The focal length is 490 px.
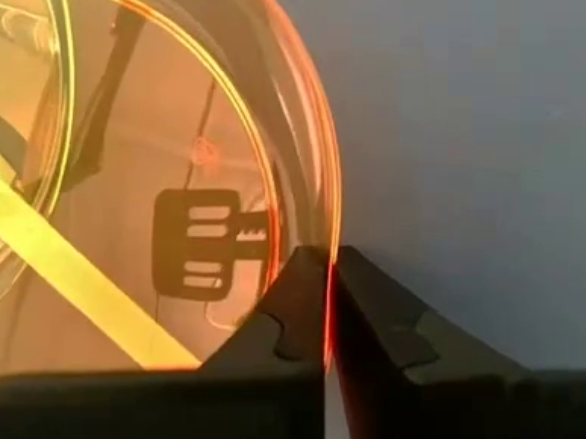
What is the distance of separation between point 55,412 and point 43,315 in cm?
11.4

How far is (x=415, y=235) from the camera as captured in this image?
102 mm

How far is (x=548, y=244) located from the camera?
0.093 metres

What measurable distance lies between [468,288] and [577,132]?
0.114ft

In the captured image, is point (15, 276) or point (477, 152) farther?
point (15, 276)

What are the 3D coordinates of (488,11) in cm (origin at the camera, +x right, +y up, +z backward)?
(3.7, 3.9, -9.3)

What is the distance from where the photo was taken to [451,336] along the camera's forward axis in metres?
0.069

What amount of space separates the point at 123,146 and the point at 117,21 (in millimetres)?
31

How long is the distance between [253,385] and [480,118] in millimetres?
77

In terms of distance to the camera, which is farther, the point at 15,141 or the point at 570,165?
the point at 15,141

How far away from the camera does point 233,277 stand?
4.71 inches

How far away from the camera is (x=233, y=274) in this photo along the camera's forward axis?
0.120m

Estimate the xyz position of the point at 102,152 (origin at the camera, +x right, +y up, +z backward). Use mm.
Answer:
(-50, 18, -125)

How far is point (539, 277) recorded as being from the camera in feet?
0.310

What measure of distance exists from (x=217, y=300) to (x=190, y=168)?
3.3 cm

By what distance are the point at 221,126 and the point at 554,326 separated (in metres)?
0.082

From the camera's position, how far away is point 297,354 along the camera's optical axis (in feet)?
0.208

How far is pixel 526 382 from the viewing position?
0.126 ft

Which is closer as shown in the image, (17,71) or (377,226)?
(377,226)

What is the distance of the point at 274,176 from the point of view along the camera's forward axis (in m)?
0.115

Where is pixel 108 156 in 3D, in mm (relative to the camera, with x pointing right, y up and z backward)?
(-48, 16, -125)
